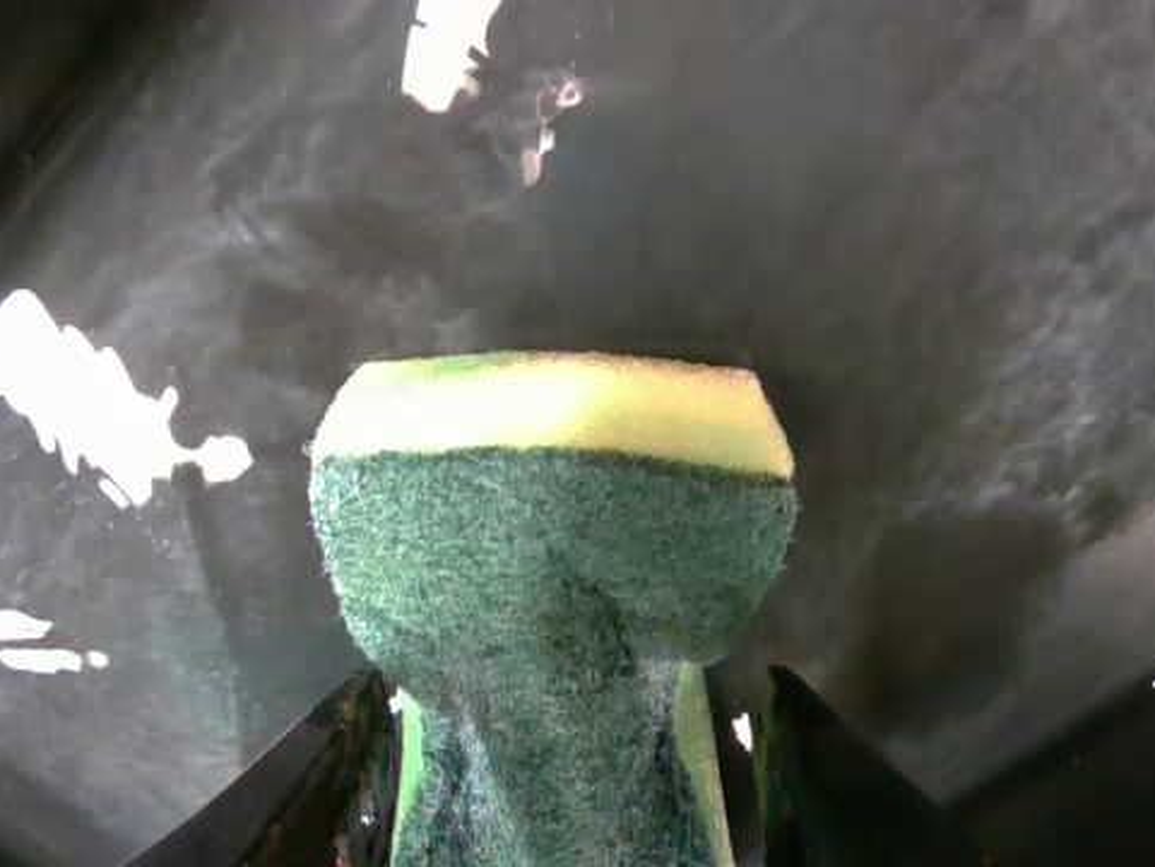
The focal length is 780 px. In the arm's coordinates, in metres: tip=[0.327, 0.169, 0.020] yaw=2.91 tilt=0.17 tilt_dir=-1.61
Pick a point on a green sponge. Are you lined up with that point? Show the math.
Green sponge: at (557, 506)
Spot straight below the gripper: (569, 712)
Gap right in the image ≈ -0.001 m
Gap up in the image ≈ 0.032 m
Image right, in the arm's axes = (cos(yaw), sin(yaw)) = (cos(2.91), sin(2.91)) = (-0.973, 0.230)
Image up, in the arm's axes = (-sin(yaw), cos(yaw)) = (-0.230, -0.973)
Move = gap right · image right + gap up · image up = -0.001 · (-0.973, 0.230) + 0.032 · (-0.230, -0.973) = (-0.006, -0.031) m
Goal = tip + move = (0.327, 0.169) + (-0.006, -0.031) = (0.321, 0.138) m
Length of the move = √((-0.006)² + (-0.031)²) = 0.032 m
Lined up (within 0.02 m)? 0.032 ≥ 0.02, so no
